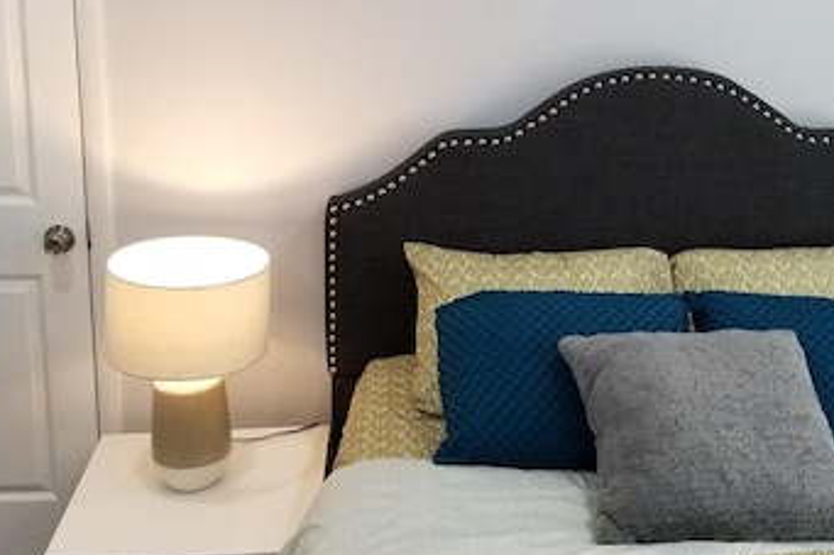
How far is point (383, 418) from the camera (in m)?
2.395
